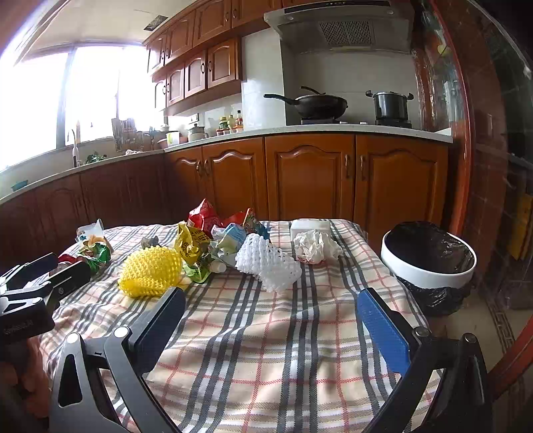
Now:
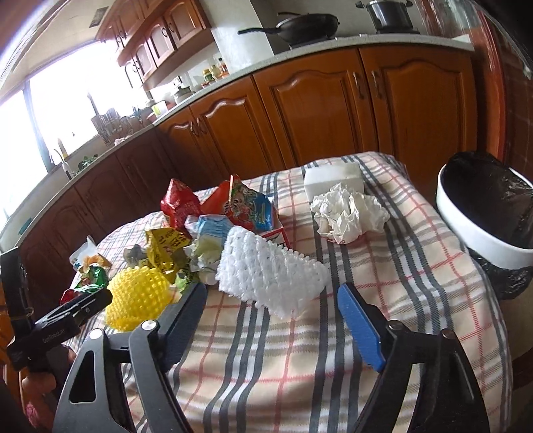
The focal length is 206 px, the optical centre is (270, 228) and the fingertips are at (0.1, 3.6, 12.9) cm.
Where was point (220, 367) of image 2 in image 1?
[221, 319]
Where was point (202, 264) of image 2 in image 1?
[222, 253]
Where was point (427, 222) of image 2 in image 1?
[368, 259]
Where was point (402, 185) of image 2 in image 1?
[357, 239]
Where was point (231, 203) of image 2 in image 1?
[244, 225]
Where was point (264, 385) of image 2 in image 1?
[255, 326]
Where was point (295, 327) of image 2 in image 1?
[276, 301]
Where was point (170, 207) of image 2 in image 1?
[199, 216]
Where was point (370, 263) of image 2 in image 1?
[326, 275]
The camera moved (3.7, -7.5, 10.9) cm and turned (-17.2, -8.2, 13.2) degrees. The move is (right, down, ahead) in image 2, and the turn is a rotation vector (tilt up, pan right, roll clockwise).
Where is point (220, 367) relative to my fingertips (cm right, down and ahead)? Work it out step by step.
In image 1: (221, 319)
Lens distortion: too large to triangulate
Depth ≈ 14.4 cm
Right of the camera ≈ -4.3 cm
Down from the camera ≈ 11.9 cm
Offset = (right, down, depth) - fingertips = (-4.3, 11.9, 14.4) - (0.1, 3.6, 12.9) = (-4.4, 8.3, 1.5) cm
Would closing now pinch that exact spot? no
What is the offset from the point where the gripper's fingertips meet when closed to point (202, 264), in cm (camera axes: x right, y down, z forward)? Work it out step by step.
In image 1: (222, 253)
Lens distortion: small
With the camera's turn undone = (222, 253) rotated by (17.2, 8.2, -13.2) degrees = (252, 198)
Disparity in y = 198 - 264 = -66 px
Pixels from centre = 198 - 228 = -30 px
Depth = (focal length × move down - pixels from centre × move ahead) / disparity = (206 × (-7.5) - (-30) × 10.9) / (-66) = (-1545 - (-327)) / (-66) = -1218 / (-66) = 18.5 cm
Right of the camera ≈ -6.4 cm
Down from the camera ≈ 3.3 cm
Offset = (right, down, depth) - fingertips = (-6.4, 3.3, 18.5) - (0.1, 3.6, 12.9) = (-6.5, -0.3, 5.6) cm
Would closing now pinch that exact spot? no
